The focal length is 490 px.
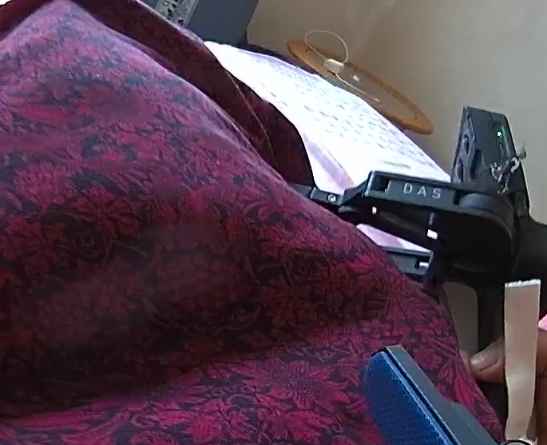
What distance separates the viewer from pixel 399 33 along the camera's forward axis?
75.97 inches

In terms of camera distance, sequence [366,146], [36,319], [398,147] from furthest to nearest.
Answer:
[398,147], [366,146], [36,319]

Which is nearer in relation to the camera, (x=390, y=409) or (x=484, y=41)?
(x=390, y=409)

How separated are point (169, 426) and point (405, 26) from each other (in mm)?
2060

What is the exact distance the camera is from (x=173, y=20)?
4.348 ft

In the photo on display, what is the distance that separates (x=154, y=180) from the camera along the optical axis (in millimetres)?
157

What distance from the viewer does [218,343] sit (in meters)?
0.159

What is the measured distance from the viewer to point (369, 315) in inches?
7.40

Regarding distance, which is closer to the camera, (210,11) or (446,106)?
(210,11)

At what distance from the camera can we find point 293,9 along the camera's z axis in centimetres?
178.8

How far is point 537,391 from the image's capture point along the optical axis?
0.213 meters

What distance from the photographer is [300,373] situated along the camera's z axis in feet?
0.525

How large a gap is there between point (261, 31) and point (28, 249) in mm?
1781

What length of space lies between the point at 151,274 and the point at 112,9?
15.6cm

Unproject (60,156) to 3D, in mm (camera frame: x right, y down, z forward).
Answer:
(-69, -22, 150)

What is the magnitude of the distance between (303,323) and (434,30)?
1925mm

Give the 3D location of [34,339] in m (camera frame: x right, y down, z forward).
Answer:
(-0.069, 0.036, 0.130)

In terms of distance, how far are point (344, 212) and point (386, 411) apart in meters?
0.181

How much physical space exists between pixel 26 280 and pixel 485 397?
0.213 meters

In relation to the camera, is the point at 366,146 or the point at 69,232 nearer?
the point at 69,232

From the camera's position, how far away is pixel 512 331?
21.4cm

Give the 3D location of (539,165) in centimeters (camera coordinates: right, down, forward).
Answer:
(93.0, -17.8, 151.3)

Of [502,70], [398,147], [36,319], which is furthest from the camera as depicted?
[502,70]
